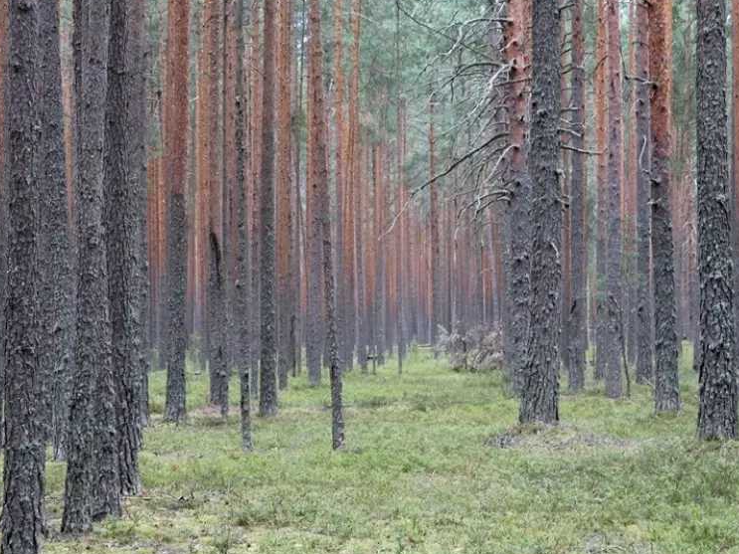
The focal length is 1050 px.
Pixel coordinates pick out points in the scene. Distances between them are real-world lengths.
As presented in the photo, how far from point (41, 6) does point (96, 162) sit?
1428 mm

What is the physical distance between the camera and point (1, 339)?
47.3 feet

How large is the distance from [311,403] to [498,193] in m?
7.31

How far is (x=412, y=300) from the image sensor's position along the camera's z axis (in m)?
58.8

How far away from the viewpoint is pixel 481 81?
2646cm

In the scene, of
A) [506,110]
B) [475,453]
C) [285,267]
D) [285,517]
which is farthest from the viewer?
[285,267]

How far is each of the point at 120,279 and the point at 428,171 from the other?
32.5 meters

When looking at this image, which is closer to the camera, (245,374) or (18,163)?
(18,163)

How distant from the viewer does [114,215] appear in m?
9.66

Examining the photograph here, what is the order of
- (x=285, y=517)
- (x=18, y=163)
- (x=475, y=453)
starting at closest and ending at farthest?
(x=18, y=163)
(x=285, y=517)
(x=475, y=453)

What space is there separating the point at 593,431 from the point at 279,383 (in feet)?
43.7

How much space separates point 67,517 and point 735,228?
17.3m

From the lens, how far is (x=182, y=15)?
17.7 meters

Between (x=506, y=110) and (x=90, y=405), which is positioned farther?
(x=506, y=110)

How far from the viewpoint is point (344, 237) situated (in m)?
35.4

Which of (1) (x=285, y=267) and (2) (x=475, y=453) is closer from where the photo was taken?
(2) (x=475, y=453)

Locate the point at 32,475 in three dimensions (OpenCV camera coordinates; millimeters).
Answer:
(-2200, 1298, 6851)

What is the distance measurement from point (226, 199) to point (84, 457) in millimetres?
18291

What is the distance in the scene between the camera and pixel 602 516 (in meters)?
9.24

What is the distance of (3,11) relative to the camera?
1573 cm

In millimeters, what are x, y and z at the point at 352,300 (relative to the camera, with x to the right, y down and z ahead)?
(-550, 778, 34133)

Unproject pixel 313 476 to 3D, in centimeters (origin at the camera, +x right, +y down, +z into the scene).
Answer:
(-65, 234, 1226)

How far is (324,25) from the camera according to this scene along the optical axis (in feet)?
113
